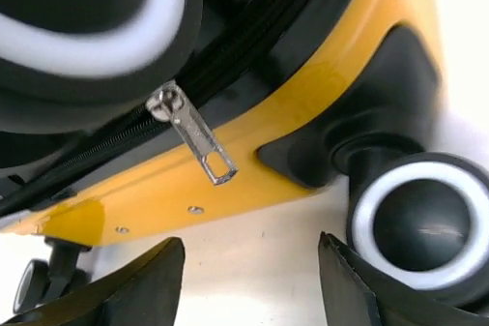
| the wheel at x=34, y=282 left or right of hand | left |
| the wheel at x=34, y=282 ahead of fingertips along the tool axis | 79 millimeters |
| fingertip advance needed to reach the black zipper track | 35 millimeters |
| sideways offset of the black zipper track from fingertips | right 6 millimeters |
